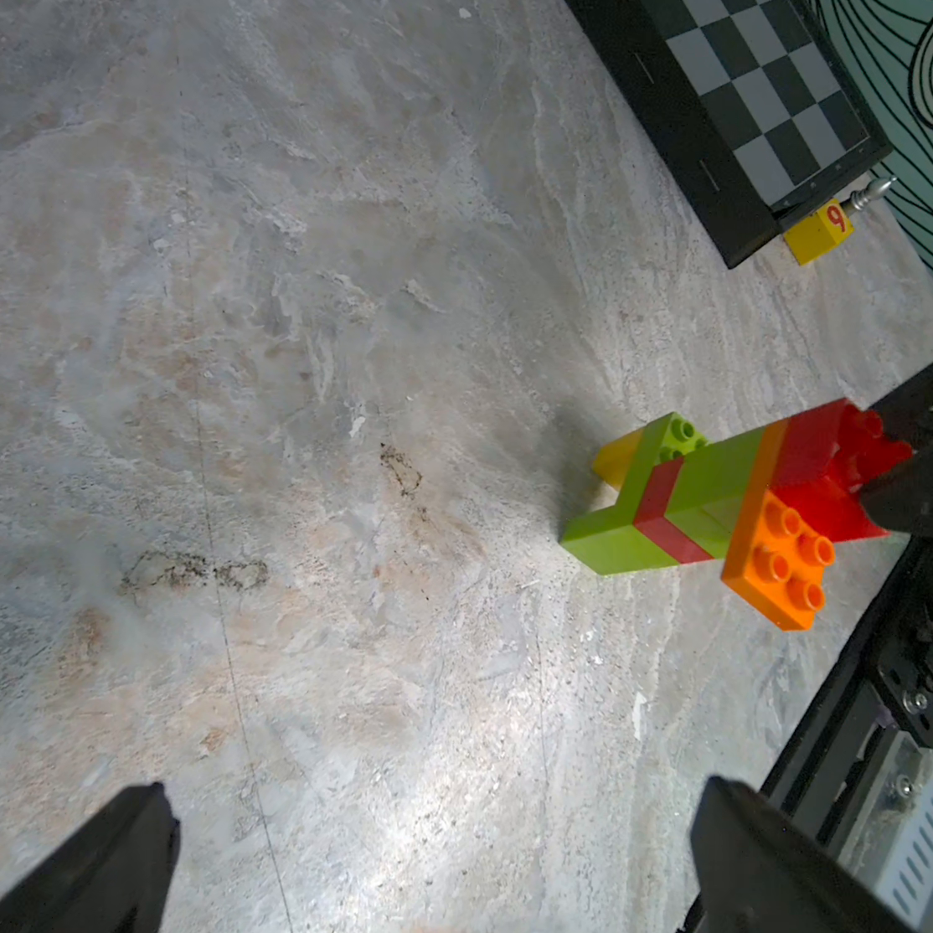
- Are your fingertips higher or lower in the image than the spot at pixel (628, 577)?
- Lower
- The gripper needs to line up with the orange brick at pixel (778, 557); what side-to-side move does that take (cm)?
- Right: 12.3 centimetres
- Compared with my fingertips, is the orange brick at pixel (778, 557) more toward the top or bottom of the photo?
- Top
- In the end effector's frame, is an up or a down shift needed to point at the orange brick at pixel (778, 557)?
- Down
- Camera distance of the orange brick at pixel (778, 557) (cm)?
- 20.0 centimetres
